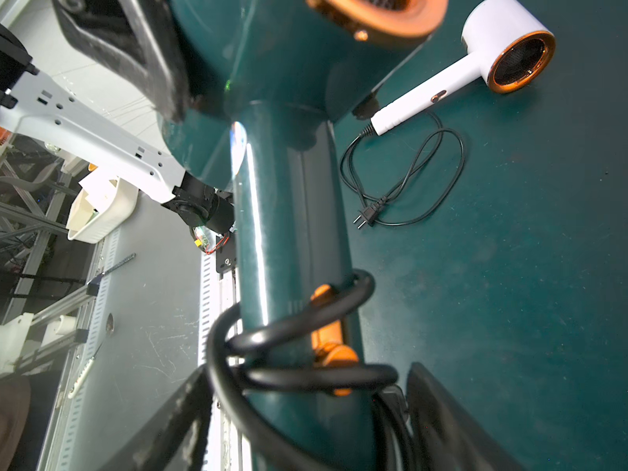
For the surface at x=137, y=364 and the surface at x=539, y=254, which is farther from the camera?
the surface at x=137, y=364
Find out if the surface at x=150, y=268 is farther than 40 centimetres from the camera
Yes or no?
yes
In terms of distance to the camera, which is greater: the surface at x=595, y=233 or the surface at x=552, y=65?
the surface at x=552, y=65
Now determine: the surface at x=440, y=74 or the surface at x=547, y=306, which is farther from the camera?
the surface at x=440, y=74
